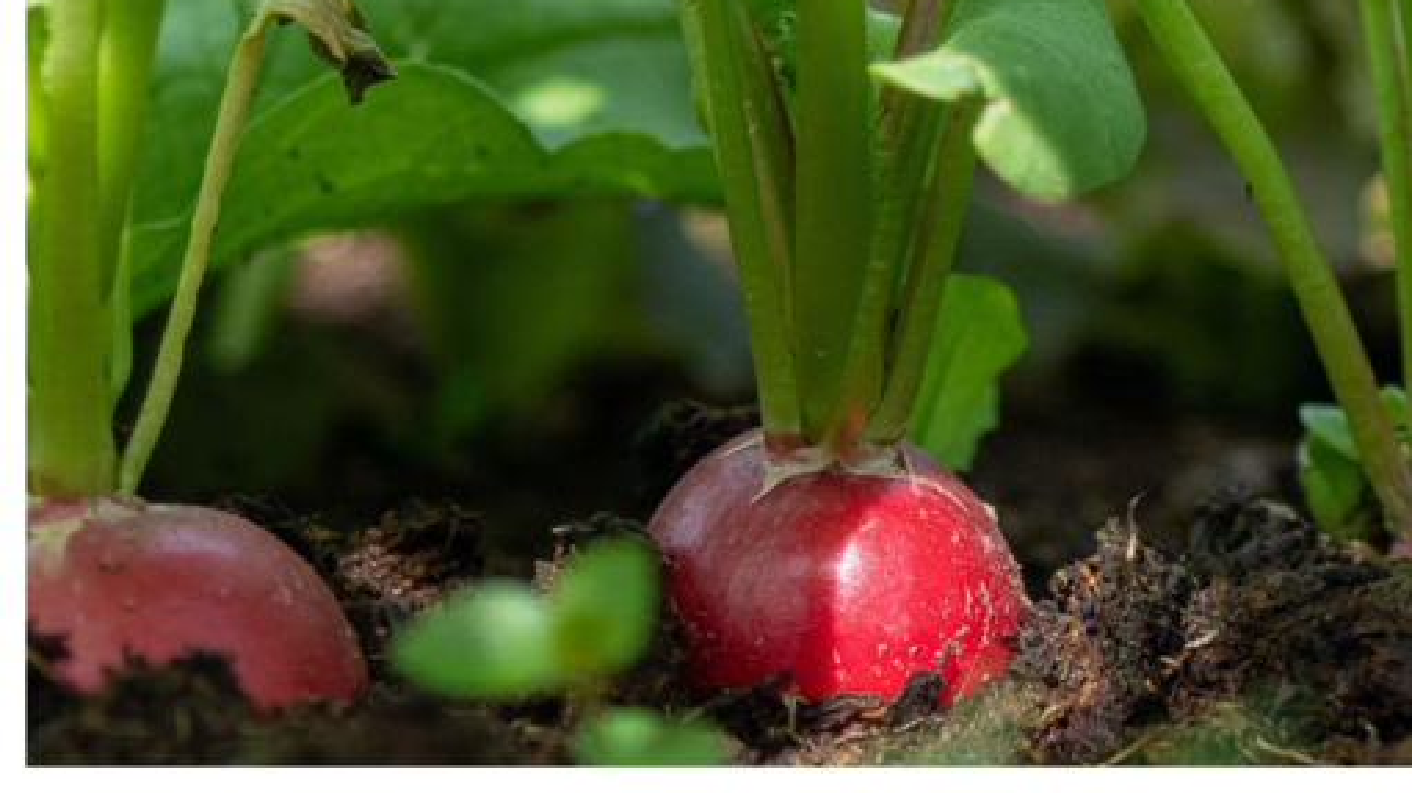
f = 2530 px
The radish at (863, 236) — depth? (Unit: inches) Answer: 8.3 in.
